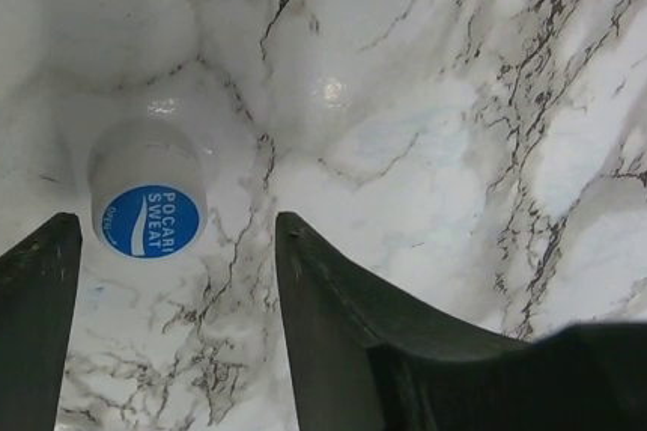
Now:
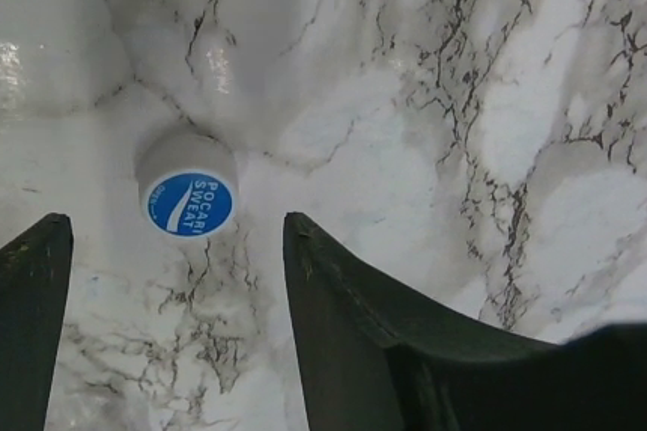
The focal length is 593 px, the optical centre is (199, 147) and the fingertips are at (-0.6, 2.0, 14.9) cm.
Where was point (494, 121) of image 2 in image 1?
[553, 147]
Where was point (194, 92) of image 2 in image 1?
[261, 82]
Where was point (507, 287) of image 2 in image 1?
[522, 324]
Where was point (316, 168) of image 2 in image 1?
[368, 181]
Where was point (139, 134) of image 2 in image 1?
[188, 125]
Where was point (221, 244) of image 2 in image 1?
[249, 259]
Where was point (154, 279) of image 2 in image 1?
[166, 293]
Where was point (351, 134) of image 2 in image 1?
[412, 148]
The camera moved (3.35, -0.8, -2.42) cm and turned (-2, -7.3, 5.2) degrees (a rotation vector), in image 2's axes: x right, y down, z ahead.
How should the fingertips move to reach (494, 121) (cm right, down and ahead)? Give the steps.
Same point in image 1: (553, 147)
Lens distortion: small
With the camera's turn undone = (553, 147) rotated by (2, 7.3, -5.2) degrees = (663, 87)
Parallax in x = 663 - 494 = 169 px
Pixels from centre = 663 - 199 = 464 px
Depth = (focal length * move right - pixels from centre * move ahead) / parallax = (593 * 3.35 - 464 * (-2.42)) / 169 = (1986.55 - (-1122.88)) / 169 = 3109.43 / 169 = 18.4 cm
Right of the camera = (x - centre x) * depth / focal length = (494 - 199) * 18.4 / 593 = 9.2 cm
Down from the camera = (y - centre y) * depth / focal length = (121 - 147) * 18.4 / 593 = -0.8 cm
Offset = (right, down, depth) - fingertips = (9.2, -0.8, 18.4) - (-0.6, 2.0, 14.9) = (9.8, -2.8, 3.5) cm
Between the fingers? no
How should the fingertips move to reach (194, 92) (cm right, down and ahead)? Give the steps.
Same point in image 1: (261, 82)
Lens distortion: small
With the camera's turn undone = (261, 82) rotated by (2, 7.3, -5.2) degrees = (332, 50)
Parallax in x = 332 - 194 = 138 px
Pixels from centre = 332 - 199 = 133 px
Depth = (focal length * move right - pixels from centre * move ahead) / parallax = (593 * 3.35 - 133 * (-2.42)) / 138 = (1986.55 - (-321.86)) / 138 = 2308.41 / 138 = 16.7 cm
Right of the camera = (x - centre x) * depth / focal length = (194 - 199) * 16.7 / 593 = -0.1 cm
Down from the camera = (y - centre y) * depth / focal length = (92 - 147) * 16.7 / 593 = -1.5 cm
Offset = (right, down, depth) - fingertips = (-0.1, -1.5, 16.7) - (-0.6, 2.0, 14.9) = (0.5, -3.5, 1.8) cm
Between the fingers? no
